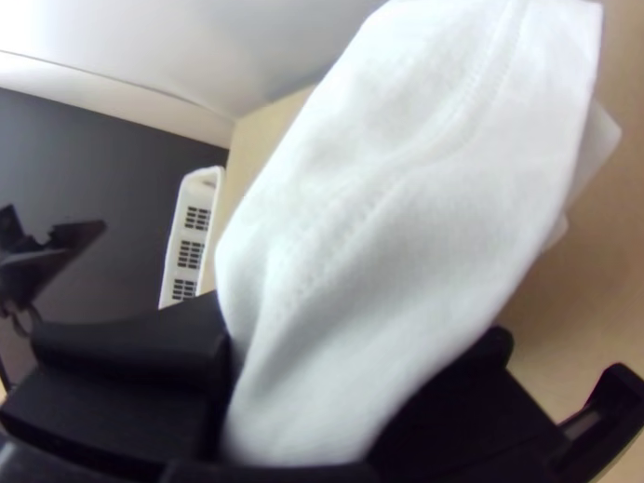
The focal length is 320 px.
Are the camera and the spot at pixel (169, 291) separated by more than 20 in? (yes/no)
yes

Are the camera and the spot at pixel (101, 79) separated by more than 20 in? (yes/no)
yes

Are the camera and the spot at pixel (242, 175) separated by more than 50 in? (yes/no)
no

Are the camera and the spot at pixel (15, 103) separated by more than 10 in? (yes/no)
yes

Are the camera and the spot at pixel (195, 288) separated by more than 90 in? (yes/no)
no

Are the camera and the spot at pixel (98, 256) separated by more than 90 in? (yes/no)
no

